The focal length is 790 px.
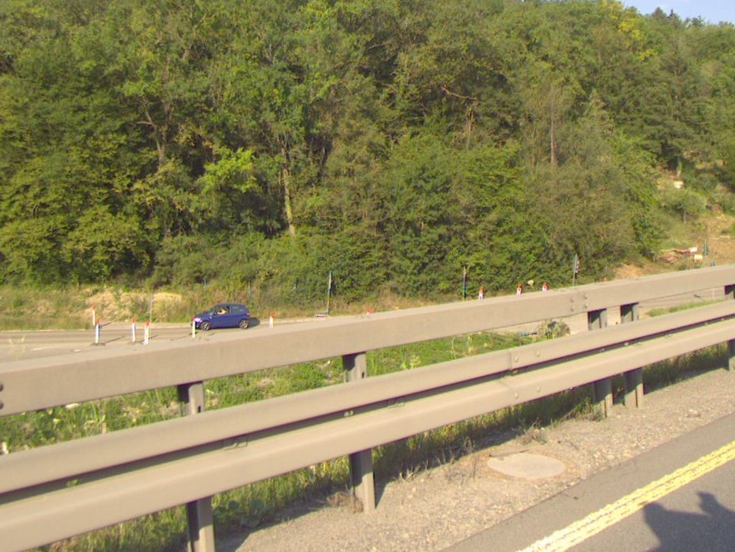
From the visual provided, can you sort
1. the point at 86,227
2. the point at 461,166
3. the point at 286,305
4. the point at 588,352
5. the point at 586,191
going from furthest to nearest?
the point at 586,191 → the point at 461,166 → the point at 286,305 → the point at 86,227 → the point at 588,352

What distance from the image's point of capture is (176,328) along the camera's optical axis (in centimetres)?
4923

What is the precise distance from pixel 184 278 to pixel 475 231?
22.0 metres

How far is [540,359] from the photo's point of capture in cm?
4326

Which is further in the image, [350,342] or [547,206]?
[547,206]

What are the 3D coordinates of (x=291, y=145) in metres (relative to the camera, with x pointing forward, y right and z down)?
(58.83, -5.73, -9.50)

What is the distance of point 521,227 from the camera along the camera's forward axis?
212 ft

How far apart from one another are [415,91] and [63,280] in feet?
116

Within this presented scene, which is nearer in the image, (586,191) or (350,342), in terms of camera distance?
(350,342)

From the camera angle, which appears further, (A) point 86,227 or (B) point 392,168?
(B) point 392,168

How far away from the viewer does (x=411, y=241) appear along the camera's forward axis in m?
56.8

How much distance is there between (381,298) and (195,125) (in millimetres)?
18185

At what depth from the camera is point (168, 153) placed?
6598cm

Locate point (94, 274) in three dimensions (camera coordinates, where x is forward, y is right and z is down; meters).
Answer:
(56.70, -20.07, -0.04)

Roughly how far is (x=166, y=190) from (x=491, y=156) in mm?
25099

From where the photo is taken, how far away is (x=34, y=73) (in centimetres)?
5364

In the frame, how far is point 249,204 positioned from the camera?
75769mm

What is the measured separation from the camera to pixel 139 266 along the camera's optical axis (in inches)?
2308

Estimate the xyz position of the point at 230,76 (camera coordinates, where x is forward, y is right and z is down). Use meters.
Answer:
(55.19, -9.83, -13.76)

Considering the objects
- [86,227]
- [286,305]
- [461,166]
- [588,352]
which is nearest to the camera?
[588,352]

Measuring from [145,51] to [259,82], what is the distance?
37.4ft

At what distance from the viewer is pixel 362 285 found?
5723 cm

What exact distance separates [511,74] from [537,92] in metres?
8.57
